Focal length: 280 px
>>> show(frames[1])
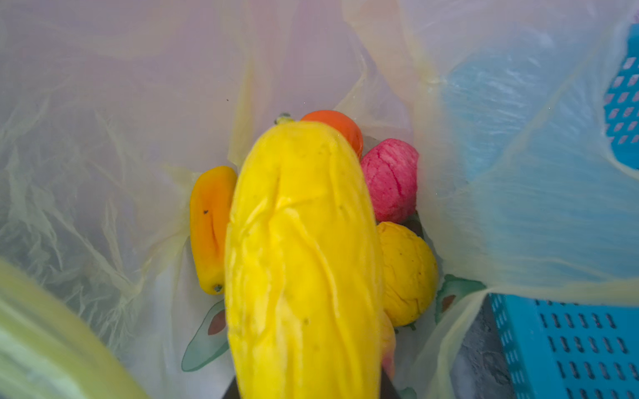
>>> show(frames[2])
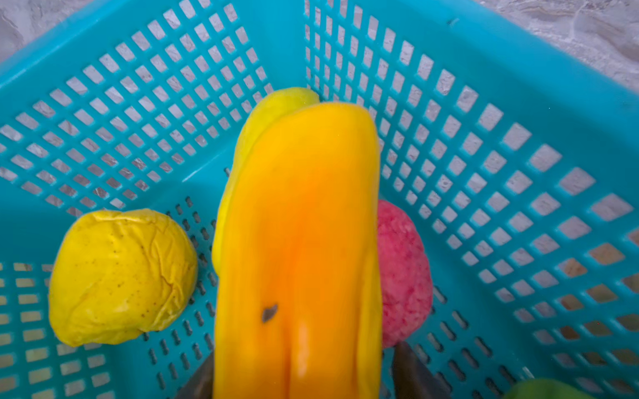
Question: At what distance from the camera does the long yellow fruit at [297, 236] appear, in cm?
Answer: 7.8 centimetres

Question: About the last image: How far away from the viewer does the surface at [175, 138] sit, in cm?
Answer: 19.8 centimetres

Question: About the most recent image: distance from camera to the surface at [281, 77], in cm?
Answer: 20.4 centimetres

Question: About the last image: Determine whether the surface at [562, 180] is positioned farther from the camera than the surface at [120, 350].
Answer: no

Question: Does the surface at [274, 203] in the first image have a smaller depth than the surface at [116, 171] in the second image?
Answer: yes

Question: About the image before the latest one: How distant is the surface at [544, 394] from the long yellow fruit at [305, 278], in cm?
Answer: 12.6 centimetres

